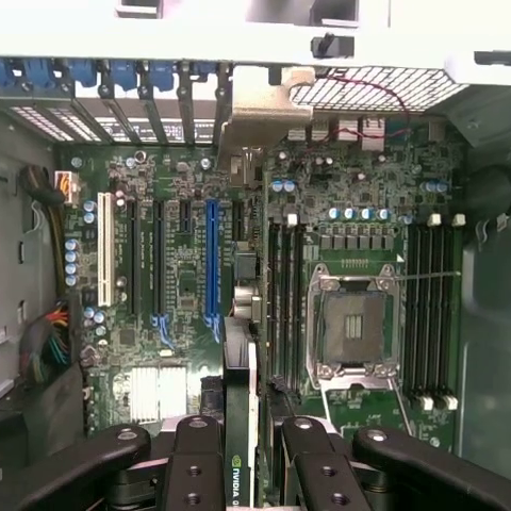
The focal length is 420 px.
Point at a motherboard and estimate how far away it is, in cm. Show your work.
Location: (332, 250)
Edges: (68, 285), (459, 285)
Size in the image = 459 - 68 = 391 px
Real size ≈ 31.5 cm
Distance = focal length * real size / size in the image = 420 * 31.5 / 391 = 33.8 cm
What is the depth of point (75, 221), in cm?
32.4
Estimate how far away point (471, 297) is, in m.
0.335
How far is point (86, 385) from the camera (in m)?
0.331
